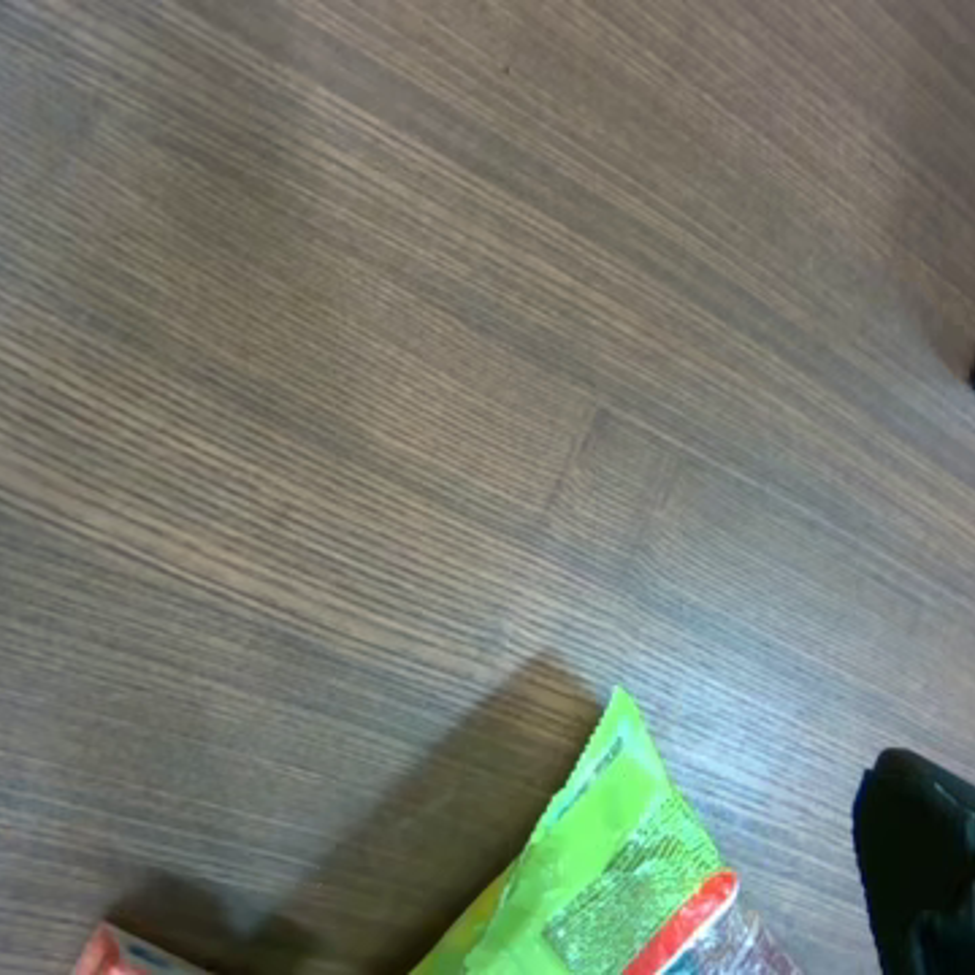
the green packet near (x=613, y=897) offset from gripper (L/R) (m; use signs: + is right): +0.056
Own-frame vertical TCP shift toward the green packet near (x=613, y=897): down
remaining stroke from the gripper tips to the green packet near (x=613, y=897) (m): 0.106
